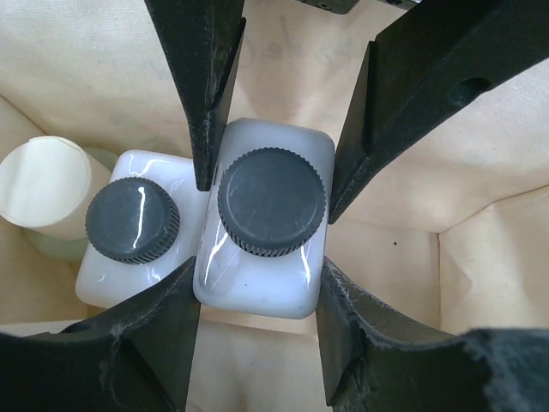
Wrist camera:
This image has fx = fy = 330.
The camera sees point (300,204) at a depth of one hundred three millimetres.
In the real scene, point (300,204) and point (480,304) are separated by two hundred twenty-five millimetres, point to point.
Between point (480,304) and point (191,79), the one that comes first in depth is point (191,79).
